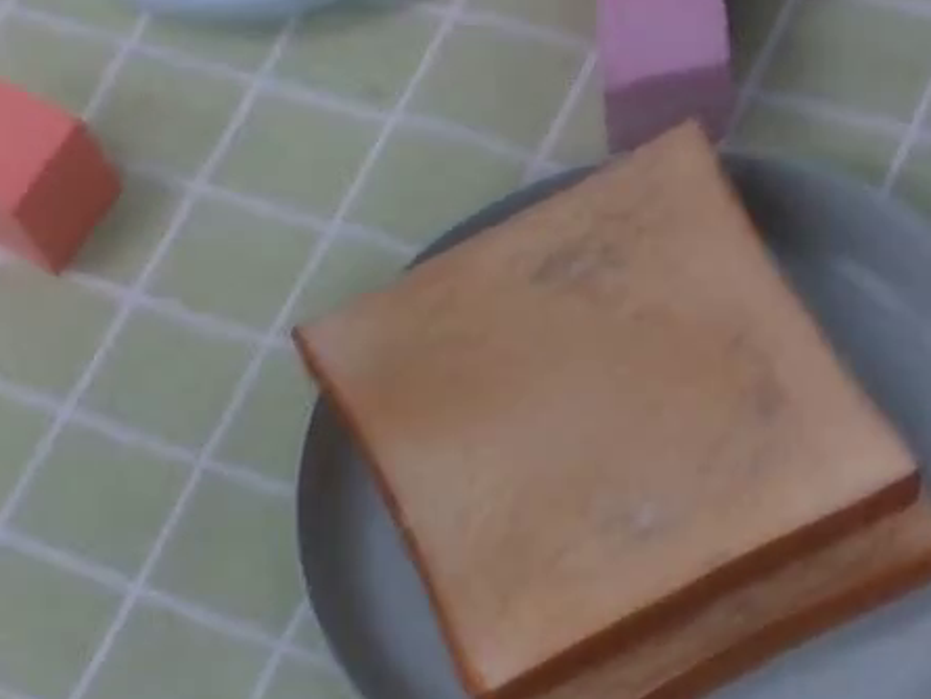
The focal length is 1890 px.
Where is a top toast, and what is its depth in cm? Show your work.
Pixel: (618, 427)
Opposite edges: (398, 518), (806, 309)
Apparent span = sqrt((806 - 398)^2 + (518 - 309)^2) = 458 px
True span: about 11.0 cm
Distance from the camera = focal length * true span / apparent span = 1890 * 11.0 / 458 = 45.4 cm
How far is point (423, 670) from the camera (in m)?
0.483
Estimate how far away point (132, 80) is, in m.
0.592
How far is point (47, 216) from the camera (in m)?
0.550
